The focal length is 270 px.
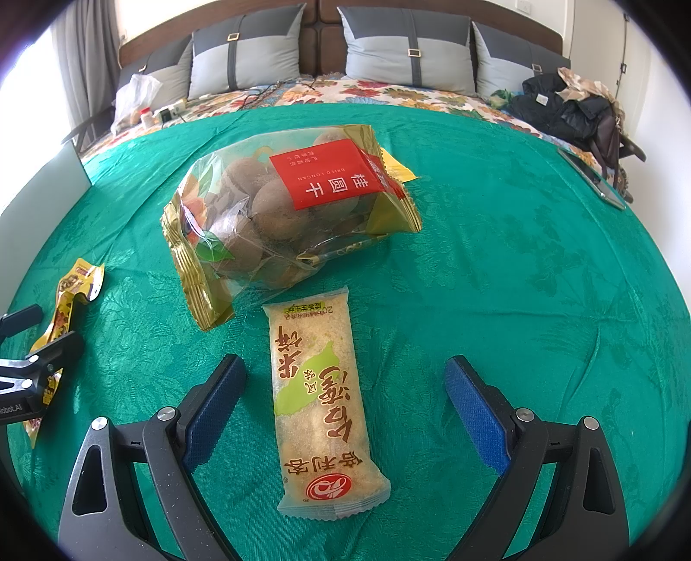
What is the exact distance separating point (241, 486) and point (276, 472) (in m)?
0.018

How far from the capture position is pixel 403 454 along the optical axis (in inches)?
3.55

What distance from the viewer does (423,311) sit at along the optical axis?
13.1 centimetres

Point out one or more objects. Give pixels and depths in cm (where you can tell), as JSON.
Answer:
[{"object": "dried longan bag", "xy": [285, 212], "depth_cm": 9.8}, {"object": "phone", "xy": [592, 177]}, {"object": "rice cracker pack", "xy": [322, 401], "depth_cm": 9.1}]

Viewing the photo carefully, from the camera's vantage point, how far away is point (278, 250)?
108 mm

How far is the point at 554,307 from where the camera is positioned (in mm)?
128

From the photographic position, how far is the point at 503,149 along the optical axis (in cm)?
27.4

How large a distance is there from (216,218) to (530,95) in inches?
48.91

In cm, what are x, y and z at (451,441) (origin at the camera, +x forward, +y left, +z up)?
(9.1, -4.7, -6.6)

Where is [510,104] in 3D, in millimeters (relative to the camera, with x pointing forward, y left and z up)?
(679, -644, 693)

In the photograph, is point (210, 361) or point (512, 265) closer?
point (210, 361)

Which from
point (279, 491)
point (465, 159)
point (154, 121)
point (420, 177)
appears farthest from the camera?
point (154, 121)

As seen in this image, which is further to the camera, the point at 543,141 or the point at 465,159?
the point at 543,141

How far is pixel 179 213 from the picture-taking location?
105 mm

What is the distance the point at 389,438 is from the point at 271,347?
63mm

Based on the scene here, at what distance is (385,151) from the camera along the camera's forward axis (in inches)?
7.93

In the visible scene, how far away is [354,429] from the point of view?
0.086 m
